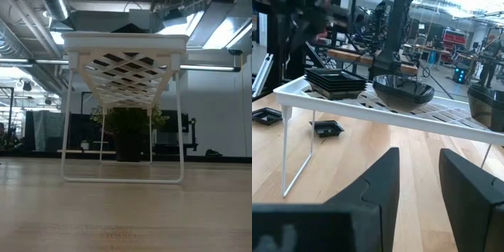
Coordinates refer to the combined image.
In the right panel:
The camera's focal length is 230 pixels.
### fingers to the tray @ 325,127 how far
I estimate 44 cm.

